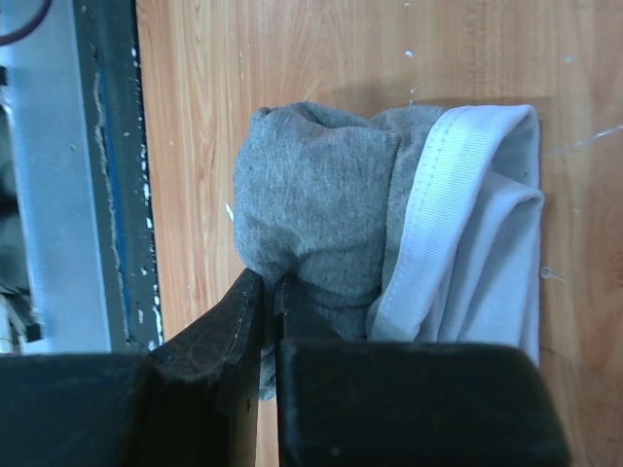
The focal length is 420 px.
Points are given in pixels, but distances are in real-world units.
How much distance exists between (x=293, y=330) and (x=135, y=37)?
27.0 cm

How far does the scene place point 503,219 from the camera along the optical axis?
4.24 inches

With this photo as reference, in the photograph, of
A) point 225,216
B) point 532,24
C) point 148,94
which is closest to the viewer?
point 532,24

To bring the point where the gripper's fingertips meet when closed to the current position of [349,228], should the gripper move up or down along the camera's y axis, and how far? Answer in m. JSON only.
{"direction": "up", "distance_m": 0.019}

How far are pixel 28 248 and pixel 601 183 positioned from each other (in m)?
0.79

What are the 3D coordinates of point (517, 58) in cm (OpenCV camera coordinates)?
(5.3, -4.5, 11.0)

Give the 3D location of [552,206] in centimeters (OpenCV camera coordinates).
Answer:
(6.1, -0.7, 10.9)

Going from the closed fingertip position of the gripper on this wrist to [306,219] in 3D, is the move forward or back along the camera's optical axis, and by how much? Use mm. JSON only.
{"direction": "back", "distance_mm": 29}

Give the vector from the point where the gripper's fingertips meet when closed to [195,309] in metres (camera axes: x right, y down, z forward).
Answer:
(-0.059, 0.031, 0.112)

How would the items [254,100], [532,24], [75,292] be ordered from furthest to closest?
[75,292], [254,100], [532,24]

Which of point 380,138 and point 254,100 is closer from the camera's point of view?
point 380,138

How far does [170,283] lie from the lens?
0.926 feet

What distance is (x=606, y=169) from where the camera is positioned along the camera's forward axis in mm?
100

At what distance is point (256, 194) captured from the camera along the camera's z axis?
125 millimetres

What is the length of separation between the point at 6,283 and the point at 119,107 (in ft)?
2.30

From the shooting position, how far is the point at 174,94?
24.6 centimetres

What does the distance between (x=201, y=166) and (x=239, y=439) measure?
16.8 centimetres

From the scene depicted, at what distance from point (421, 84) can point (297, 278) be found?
0.07 m

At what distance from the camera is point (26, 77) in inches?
20.83

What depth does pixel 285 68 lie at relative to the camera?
0.17 m

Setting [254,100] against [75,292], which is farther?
[75,292]

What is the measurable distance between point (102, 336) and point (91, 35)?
0.28 m

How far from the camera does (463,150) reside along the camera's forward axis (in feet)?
0.33

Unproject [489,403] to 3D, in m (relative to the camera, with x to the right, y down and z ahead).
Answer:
(0.013, 0.013, 0.032)

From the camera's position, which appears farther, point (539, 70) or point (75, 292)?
point (75, 292)

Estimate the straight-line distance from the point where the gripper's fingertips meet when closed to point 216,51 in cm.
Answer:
13.0

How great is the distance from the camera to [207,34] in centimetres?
21.2
